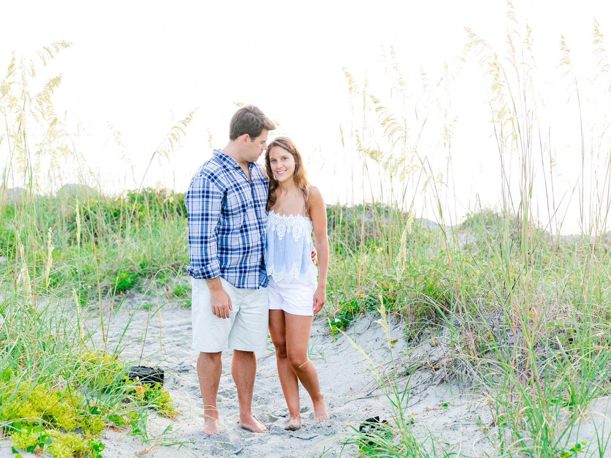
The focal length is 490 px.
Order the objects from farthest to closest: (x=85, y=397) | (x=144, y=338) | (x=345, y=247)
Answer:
(x=345, y=247), (x=144, y=338), (x=85, y=397)

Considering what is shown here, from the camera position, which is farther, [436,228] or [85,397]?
[436,228]

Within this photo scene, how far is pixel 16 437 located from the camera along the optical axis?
2291mm

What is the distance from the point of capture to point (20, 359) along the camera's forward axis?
289cm

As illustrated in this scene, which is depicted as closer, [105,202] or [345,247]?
[345,247]

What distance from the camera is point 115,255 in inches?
244

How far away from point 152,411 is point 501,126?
2778mm

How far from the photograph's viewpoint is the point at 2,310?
3004 mm

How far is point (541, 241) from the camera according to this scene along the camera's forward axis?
460cm

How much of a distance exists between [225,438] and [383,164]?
2.01m

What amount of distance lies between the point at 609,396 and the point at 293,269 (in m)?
1.90

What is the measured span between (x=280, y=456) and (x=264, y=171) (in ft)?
6.16

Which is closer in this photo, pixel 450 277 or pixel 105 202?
pixel 450 277

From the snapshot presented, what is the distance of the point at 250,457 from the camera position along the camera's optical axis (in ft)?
9.74

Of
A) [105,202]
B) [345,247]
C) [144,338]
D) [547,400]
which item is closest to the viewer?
[547,400]

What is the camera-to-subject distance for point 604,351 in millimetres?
2782

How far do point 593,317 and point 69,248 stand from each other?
5890 mm

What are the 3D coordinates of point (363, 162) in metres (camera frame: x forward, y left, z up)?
(4.78, -0.57, 0.65)

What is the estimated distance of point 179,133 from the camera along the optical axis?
11.9 ft

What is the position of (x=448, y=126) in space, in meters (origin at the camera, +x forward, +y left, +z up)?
(3.80, -1.11, 0.80)

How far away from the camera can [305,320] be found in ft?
10.7

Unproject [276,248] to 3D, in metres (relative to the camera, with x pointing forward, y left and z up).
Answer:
(3.33, 0.20, -0.13)

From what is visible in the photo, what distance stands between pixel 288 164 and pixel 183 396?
2.10m
